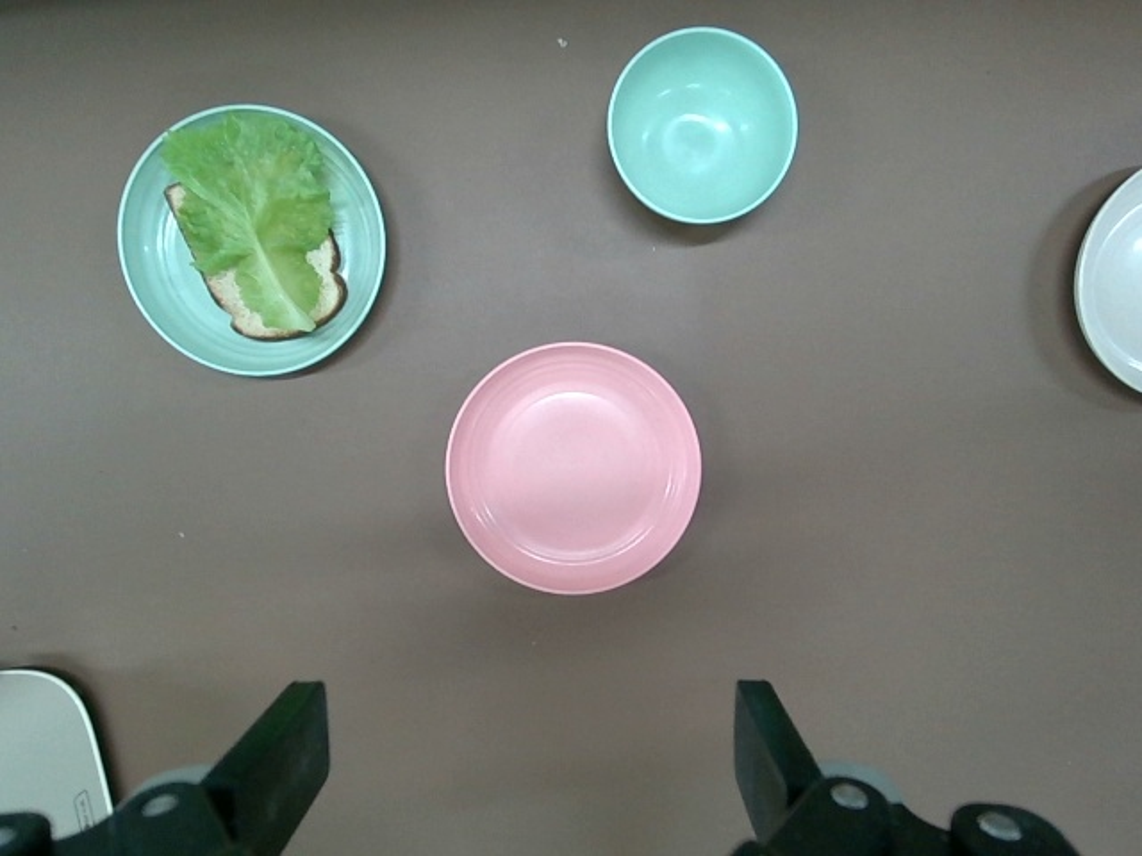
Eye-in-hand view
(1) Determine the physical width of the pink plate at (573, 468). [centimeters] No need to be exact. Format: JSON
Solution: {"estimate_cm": 20}
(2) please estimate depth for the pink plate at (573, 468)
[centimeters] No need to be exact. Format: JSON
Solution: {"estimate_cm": 56}
